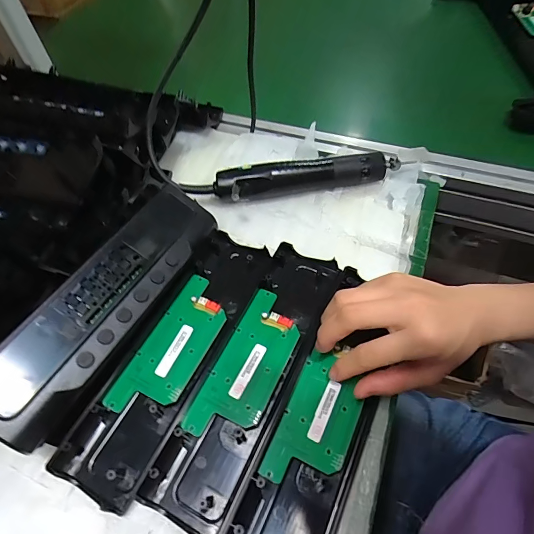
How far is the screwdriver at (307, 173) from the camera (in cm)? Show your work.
Edge pixels: (213, 186), (400, 165)
Physical size across the view: about 21.8 cm
Apparent size = sqrt((400 - 213)^2 + (186 - 165)^2) = 188 px
Focal length: about 360 px
Distance = focal length * physical size / apparent size = 360 * 21.8 / 188 = 41.7 cm
